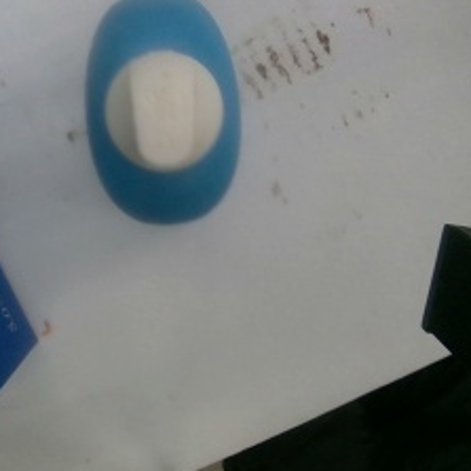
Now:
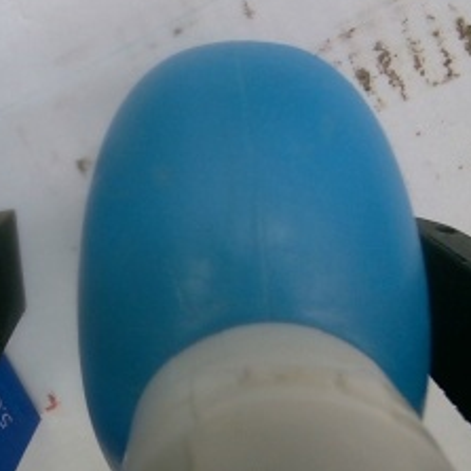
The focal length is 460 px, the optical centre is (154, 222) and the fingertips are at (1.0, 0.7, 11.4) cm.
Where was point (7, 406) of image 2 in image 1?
[13, 317]
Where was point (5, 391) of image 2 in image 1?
[10, 307]
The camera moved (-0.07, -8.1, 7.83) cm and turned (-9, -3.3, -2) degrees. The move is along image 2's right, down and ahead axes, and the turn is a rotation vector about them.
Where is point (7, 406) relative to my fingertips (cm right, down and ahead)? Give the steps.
In image 1: (13, 317)
Lens distortion: small
With the camera's turn undone = (13, 317) rotated by (9, 3.3, 2) degrees = (42, 238)
Parallax in y = 238 - 406 = -168 px
Pixels from centre = 238 - 222 = 16 px
Depth = (focal length * move down - pixels from centre * move ahead) / parallax = (460 * (-8.1) - 16 * 7.83) / (-168) = (-3726 - 125.28) / (-168) = -3851.28 / (-168) = 22.9 cm
Right of the camera = (x - centre x) * depth / focal length = (7 - 154) * 22.9 / 460 = -7.3 cm
Down from the camera = (y - centre y) * depth / focal length = (406 - 222) * 22.9 / 460 = 9.2 cm
Offset = (right, down, depth) - fingertips = (-7.3, 9.2, 22.9) - (1.0, 0.7, 11.4) = (-8.3, 8.5, 11.5) cm
Between the fingers? no
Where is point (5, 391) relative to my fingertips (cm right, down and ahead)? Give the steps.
In image 1: (10, 307)
Lens distortion: small
With the camera's turn undone = (10, 307) rotated by (9, 3.3, 2) degrees = (39, 229)
Parallax in y = 229 - 391 = -162 px
Pixels from centre = 229 - 222 = 7 px
Depth = (focal length * move down - pixels from centre * move ahead) / parallax = (460 * (-8.1) - 7 * 7.83) / (-162) = (-3726 - 54.81) / (-162) = -3780.81 / (-162) = 23.3 cm
Right of the camera = (x - centre x) * depth / focal length = (5 - 154) * 23.3 / 460 = -7.5 cm
Down from the camera = (y - centre y) * depth / focal length = (391 - 222) * 23.3 / 460 = 8.6 cm
Offset = (right, down, depth) - fingertips = (-7.5, 8.6, 23.3) - (1.0, 0.7, 11.4) = (-8.5, 7.9, 11.9) cm
Between the fingers? no
